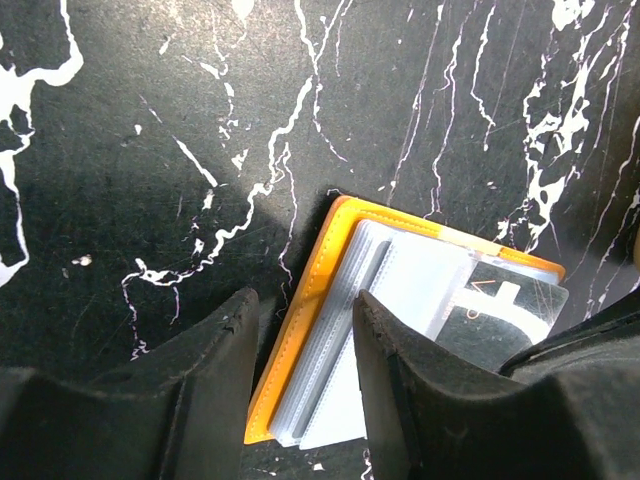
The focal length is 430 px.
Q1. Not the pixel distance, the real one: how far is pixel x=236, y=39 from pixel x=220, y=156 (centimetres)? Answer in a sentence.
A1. The distance is about 3.2 centimetres.

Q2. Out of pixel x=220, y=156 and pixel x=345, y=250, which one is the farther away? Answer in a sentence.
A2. Pixel x=345, y=250 is deeper.

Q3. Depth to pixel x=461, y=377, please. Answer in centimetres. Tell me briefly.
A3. Around 7.4 centimetres.

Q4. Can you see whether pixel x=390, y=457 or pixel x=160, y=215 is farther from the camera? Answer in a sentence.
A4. I think pixel x=160, y=215.

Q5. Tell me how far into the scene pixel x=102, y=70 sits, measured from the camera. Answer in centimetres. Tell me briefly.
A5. 10.3 centimetres or so.

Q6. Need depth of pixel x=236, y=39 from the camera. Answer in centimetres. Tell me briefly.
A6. Looks like 11.6 centimetres.

